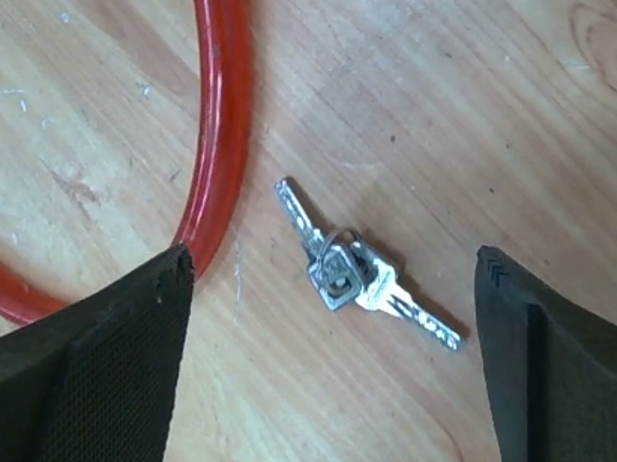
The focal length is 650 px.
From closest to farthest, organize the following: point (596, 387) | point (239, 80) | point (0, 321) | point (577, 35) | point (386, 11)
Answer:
point (596, 387) → point (577, 35) → point (386, 11) → point (239, 80) → point (0, 321)

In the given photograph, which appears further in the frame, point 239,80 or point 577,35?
point 239,80

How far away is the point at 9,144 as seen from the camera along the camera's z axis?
248 mm

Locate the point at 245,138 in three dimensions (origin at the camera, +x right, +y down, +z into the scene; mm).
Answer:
(-18, -27, 191)

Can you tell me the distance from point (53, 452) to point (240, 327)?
0.132m

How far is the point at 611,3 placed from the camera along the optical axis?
13.4 centimetres

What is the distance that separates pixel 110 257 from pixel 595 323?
18.2 centimetres

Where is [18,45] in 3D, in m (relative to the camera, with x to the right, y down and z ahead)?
(-0.101, -0.065, 0.230)

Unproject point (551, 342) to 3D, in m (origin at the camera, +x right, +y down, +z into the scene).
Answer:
(0.034, 0.016, 0.089)

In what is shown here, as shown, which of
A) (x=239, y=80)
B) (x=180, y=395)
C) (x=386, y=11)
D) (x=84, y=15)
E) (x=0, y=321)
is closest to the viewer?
(x=386, y=11)

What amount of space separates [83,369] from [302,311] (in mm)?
114

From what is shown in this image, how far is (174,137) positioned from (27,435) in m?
0.139

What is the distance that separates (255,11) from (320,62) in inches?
0.96

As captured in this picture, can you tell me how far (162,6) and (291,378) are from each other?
0.123m

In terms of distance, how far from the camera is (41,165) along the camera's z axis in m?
0.242

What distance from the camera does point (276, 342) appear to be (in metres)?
0.212

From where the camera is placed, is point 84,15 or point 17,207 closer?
point 84,15

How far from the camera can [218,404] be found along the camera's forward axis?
0.234 m

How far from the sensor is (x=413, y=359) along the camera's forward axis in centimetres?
18.8

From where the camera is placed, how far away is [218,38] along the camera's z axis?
176mm

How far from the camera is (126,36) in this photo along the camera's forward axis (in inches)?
8.04

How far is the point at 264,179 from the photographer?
0.638 ft

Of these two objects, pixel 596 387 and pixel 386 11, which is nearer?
pixel 596 387
